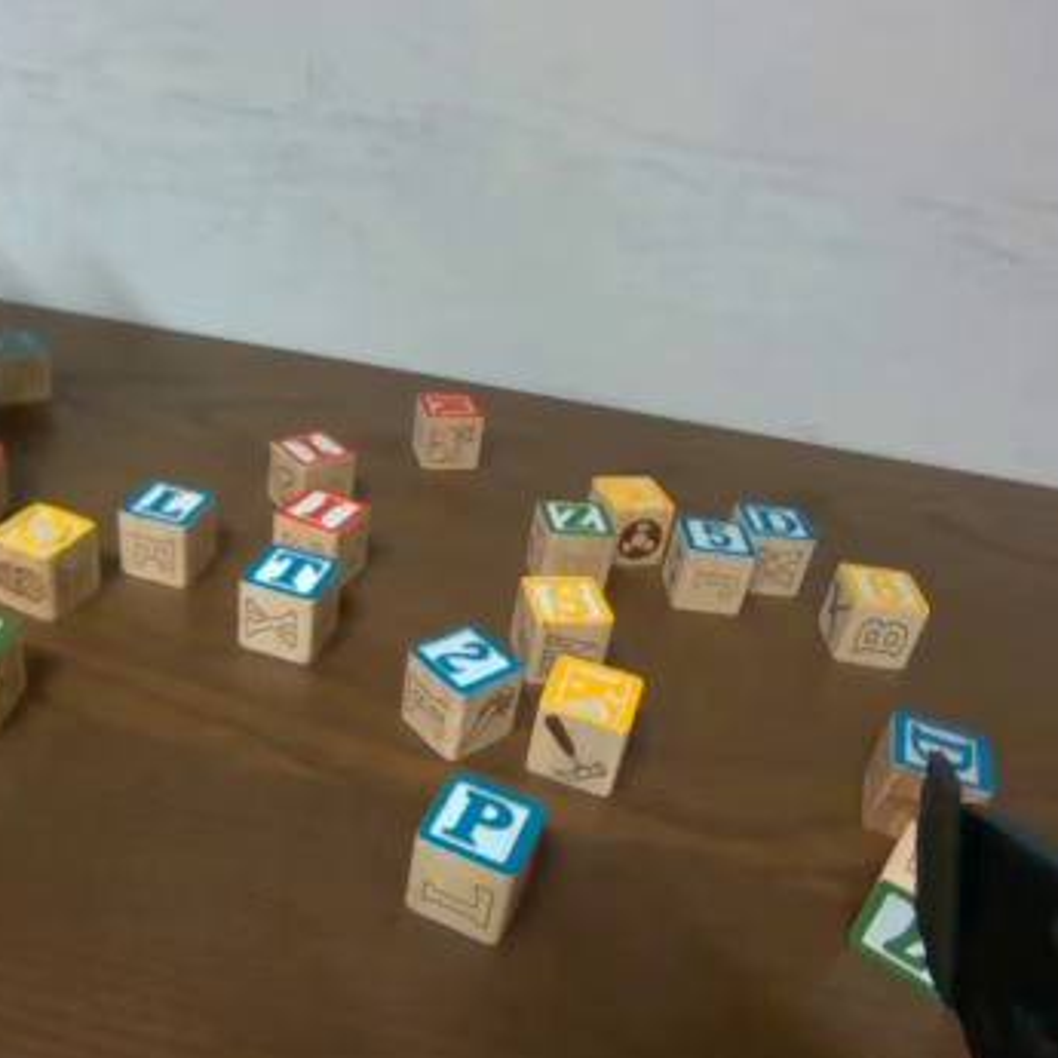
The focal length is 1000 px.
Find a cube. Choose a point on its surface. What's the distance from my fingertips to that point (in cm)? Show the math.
Where the fingertips would meet: pixel (408, 913), depth ≈ 9.5 cm
Cube: pixel (476, 832), depth ≈ 27.5 cm
Forward = object depth - fingertip depth = 27.5 - 9.5 = 18.0 cm
Right of the fingertips ≈ 1.8 cm
Down from the fingertips ≈ 4.4 cm
Distance = sqrt(forward^2 + right^2 + down^2) = sqrt(18.0^2 + 1.8^2 + 4.4^2) = 18.6 cm
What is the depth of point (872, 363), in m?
0.57
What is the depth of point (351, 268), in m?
0.60
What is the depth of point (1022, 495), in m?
0.57
